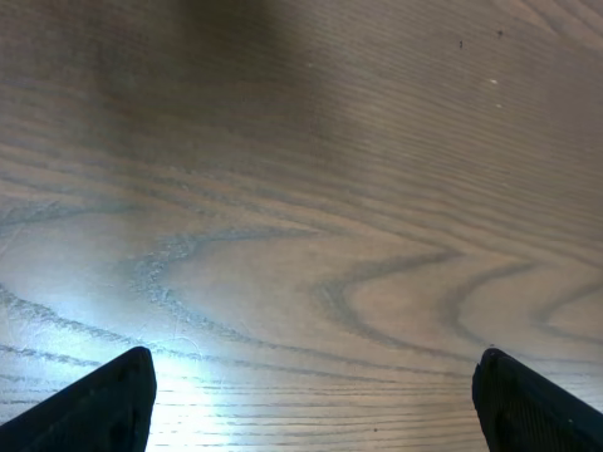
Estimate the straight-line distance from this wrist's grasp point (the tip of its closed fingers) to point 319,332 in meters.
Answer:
0.166

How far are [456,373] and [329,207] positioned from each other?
163mm

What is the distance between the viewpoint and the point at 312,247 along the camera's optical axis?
25.1 centimetres

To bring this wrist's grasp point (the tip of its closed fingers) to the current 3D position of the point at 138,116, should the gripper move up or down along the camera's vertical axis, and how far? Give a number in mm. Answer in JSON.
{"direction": "up", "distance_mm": 90}

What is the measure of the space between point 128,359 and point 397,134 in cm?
22.3

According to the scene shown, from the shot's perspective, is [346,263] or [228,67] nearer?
[228,67]

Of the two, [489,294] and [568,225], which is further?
[568,225]

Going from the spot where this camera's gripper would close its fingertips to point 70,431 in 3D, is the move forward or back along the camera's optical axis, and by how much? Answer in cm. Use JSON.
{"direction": "back", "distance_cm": 2.9}

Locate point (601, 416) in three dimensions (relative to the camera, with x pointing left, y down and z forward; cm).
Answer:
(-4.7, 3.0, 6.1)

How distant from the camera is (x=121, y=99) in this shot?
0.208m

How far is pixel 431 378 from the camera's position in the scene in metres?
0.292

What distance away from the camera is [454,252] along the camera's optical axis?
29.0cm

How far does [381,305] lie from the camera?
0.272 metres

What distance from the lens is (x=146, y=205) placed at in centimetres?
21.6

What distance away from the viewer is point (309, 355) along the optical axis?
0.257 meters

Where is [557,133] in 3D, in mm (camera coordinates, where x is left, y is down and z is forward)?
(-204, -73, 317)

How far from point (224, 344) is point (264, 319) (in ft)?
0.089

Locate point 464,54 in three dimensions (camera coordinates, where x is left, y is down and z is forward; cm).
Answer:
(-11.3, -11.9, 27.9)

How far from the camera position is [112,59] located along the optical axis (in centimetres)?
20.5

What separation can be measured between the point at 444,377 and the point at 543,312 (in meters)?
0.106

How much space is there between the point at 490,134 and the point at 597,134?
11.8 cm

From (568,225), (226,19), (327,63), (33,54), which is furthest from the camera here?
(568,225)

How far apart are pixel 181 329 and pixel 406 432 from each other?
178 millimetres

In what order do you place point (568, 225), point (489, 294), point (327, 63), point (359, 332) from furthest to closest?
point (568, 225) > point (489, 294) > point (359, 332) > point (327, 63)

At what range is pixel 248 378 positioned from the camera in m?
0.244

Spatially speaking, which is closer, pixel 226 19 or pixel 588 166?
pixel 226 19

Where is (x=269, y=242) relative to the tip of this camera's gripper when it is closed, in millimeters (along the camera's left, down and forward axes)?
(20, -24, 146)
